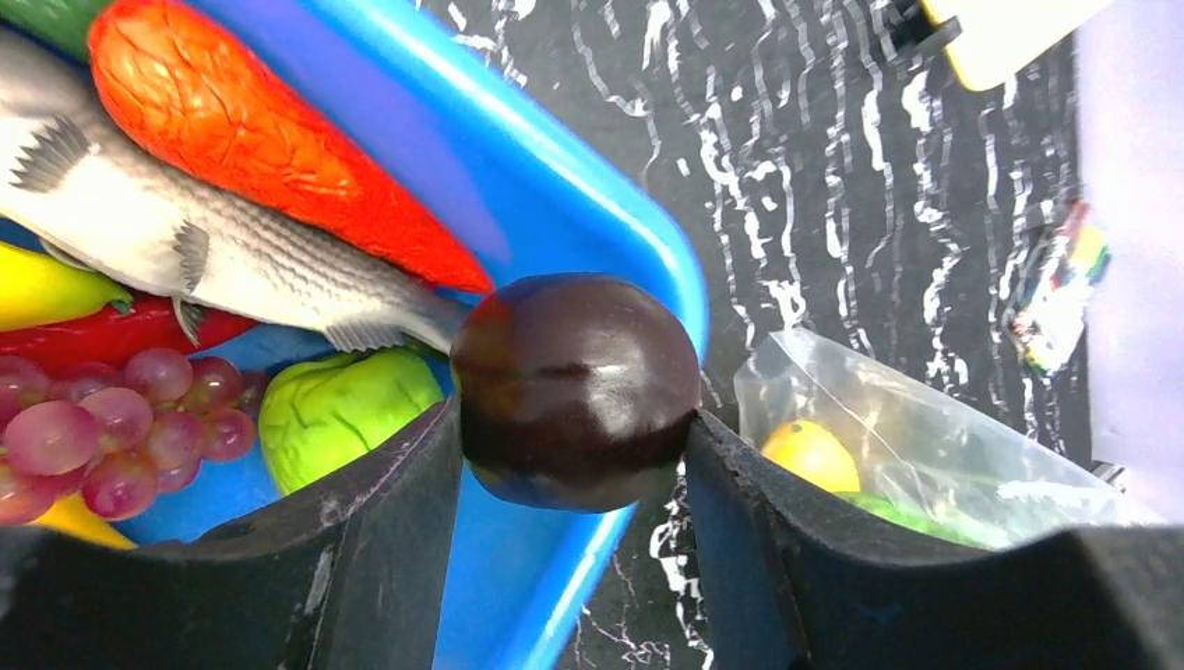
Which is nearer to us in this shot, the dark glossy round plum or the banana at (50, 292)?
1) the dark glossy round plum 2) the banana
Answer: 1) the dark glossy round plum
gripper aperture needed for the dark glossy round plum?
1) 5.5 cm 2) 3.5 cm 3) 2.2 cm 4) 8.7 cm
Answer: 1) 5.5 cm
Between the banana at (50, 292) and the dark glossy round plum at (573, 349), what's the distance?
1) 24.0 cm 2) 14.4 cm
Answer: 2) 14.4 cm
